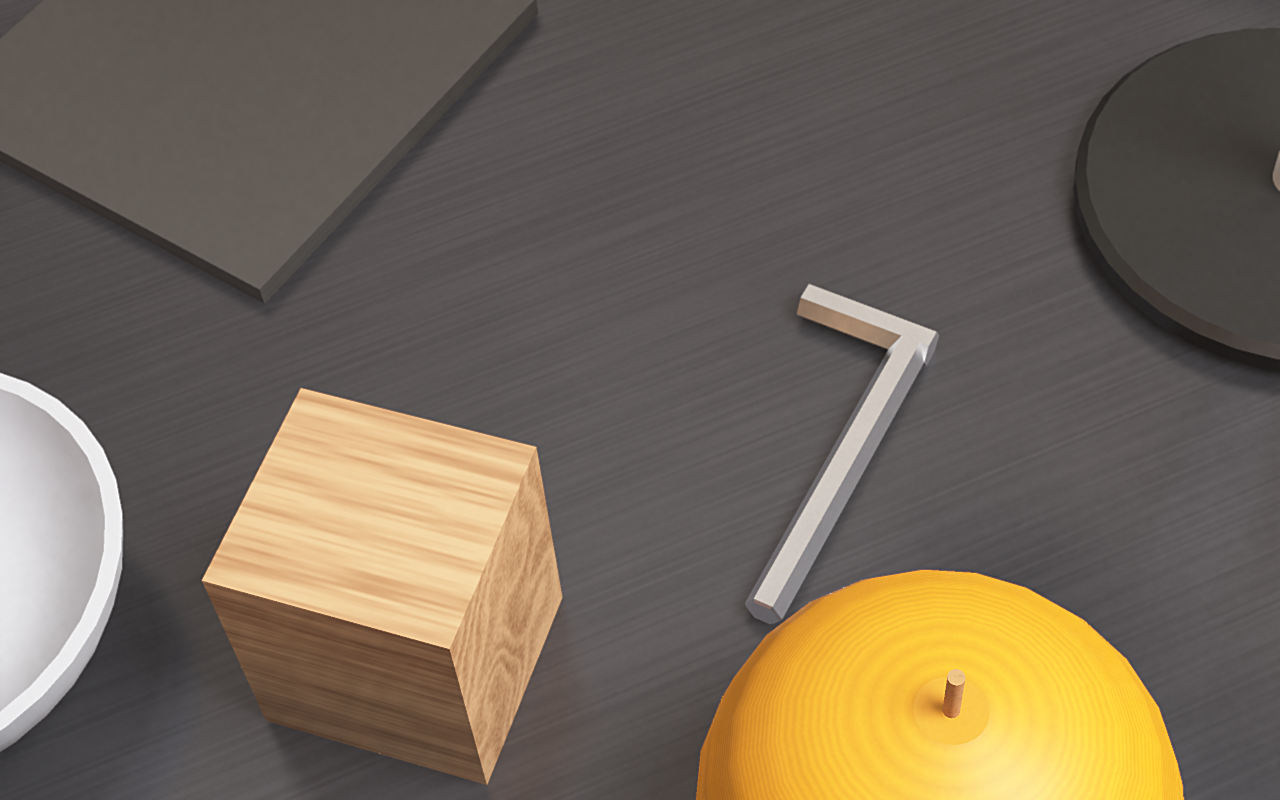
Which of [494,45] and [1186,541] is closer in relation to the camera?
[1186,541]

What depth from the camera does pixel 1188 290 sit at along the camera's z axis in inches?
16.14

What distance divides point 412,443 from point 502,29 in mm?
151

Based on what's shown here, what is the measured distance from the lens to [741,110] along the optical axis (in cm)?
45.5

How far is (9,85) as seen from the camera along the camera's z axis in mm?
465

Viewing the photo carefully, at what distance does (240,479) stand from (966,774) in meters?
0.175

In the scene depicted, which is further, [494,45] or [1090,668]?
[494,45]

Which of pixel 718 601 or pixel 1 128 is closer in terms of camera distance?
pixel 718 601

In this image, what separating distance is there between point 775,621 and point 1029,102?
0.143 metres

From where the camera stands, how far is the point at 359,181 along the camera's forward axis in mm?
443

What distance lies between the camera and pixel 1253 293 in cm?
40.9

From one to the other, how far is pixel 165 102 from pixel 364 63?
0.148 ft

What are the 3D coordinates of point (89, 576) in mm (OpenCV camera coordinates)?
(-102, 33, 380)

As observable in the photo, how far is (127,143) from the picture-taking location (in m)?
0.453

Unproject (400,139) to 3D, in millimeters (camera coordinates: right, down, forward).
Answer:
(-52, -57, 449)

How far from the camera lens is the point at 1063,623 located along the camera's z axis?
310mm

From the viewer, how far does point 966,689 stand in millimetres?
295
